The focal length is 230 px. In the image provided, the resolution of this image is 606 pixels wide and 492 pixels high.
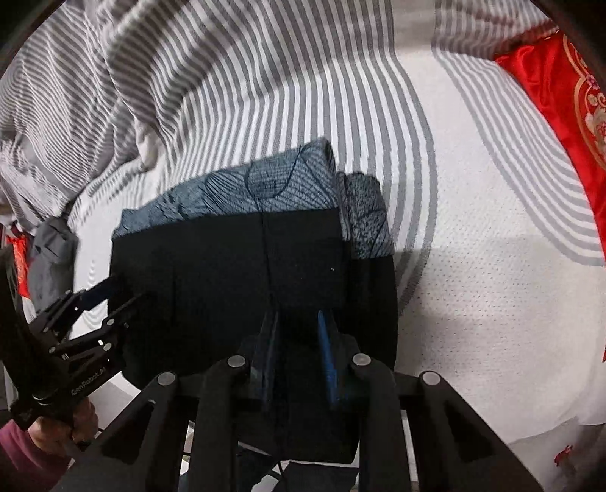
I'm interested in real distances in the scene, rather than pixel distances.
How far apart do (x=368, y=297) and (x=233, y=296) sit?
0.076m

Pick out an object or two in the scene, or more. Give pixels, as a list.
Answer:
- red embroidered pillow [549, 114]
- rumpled striped duvet [114, 76]
- blue-grey patterned band [265, 182]

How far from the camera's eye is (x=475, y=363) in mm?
133

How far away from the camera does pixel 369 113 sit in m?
0.190

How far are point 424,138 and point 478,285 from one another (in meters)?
0.135

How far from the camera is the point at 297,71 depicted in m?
0.215

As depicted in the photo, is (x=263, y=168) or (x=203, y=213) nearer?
(x=263, y=168)

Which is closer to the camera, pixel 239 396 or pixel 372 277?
pixel 239 396

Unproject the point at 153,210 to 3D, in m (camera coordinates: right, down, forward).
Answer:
(-0.116, -0.039, 0.162)

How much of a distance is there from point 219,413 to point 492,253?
0.664 ft

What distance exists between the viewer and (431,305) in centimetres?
15.1

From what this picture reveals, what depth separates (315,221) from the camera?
116 millimetres

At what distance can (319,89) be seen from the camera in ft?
0.710

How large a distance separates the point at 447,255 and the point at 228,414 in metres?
0.172

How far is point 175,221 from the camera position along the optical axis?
153 mm

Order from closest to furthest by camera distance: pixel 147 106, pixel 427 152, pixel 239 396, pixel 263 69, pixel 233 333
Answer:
1. pixel 239 396
2. pixel 233 333
3. pixel 427 152
4. pixel 263 69
5. pixel 147 106

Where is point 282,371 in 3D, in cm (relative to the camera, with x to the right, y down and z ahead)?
(-0.8, 6.0, 11.5)

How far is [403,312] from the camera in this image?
158mm
